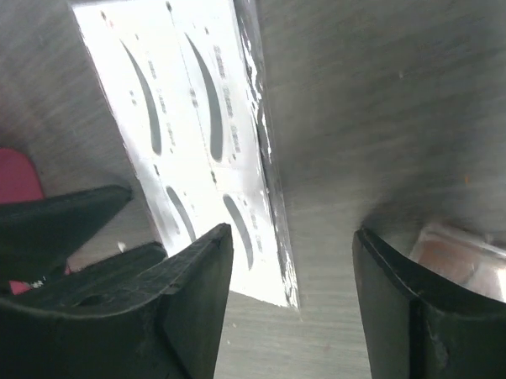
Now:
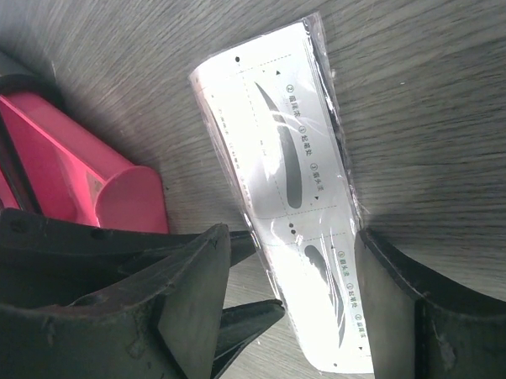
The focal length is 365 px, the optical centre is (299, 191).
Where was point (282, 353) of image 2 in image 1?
hidden
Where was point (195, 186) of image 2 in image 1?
[73, 162]
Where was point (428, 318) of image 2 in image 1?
on the gripper
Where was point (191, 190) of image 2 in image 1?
[69, 167]
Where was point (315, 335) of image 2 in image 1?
hidden
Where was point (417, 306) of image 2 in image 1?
on the gripper
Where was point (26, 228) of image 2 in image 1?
moved
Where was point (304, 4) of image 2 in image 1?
out of view
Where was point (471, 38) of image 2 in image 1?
out of view
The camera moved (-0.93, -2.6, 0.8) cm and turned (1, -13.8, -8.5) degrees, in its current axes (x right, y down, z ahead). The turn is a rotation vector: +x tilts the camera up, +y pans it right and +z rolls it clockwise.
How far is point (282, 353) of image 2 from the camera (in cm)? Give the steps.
Same point in image 1: hidden, so can't triangulate
Estimated depth: about 24.9 cm
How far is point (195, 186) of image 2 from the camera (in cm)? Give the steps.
Same point in image 1: (73, 162)
Lens distortion: small
Corrected for the turn = (73, 162) rotated by (-1, 13.8, 8.5) degrees = (186, 148)
Disparity in y = 148 - 186 = -38 px
Pixels from centre = 148 - 191 = -43 px
Depth = (focal length * move down - pixels from centre * move ahead) / disparity = (365 * (-2.6) - (-43) * 0.8) / (-38) = (-949 - (-34.4)) / (-38) = -914.6 / (-38) = 24.1 cm
